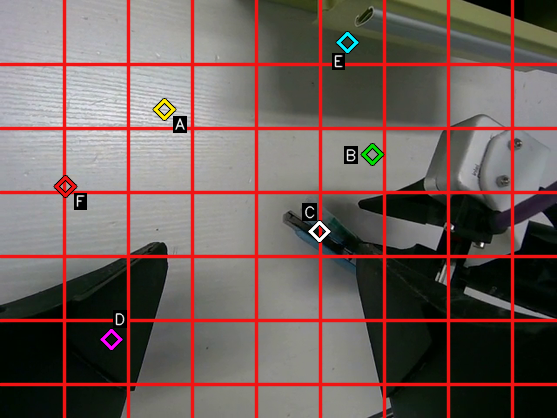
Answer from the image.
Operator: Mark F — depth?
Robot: 22.3 cm
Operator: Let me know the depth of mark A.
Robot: 24.8 cm
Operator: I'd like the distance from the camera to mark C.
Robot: 31.5 cm
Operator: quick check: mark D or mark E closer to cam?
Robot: mark D
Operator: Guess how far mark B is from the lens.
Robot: 34.2 cm
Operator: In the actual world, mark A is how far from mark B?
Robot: 20.3 cm
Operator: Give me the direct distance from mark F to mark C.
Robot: 20.5 cm
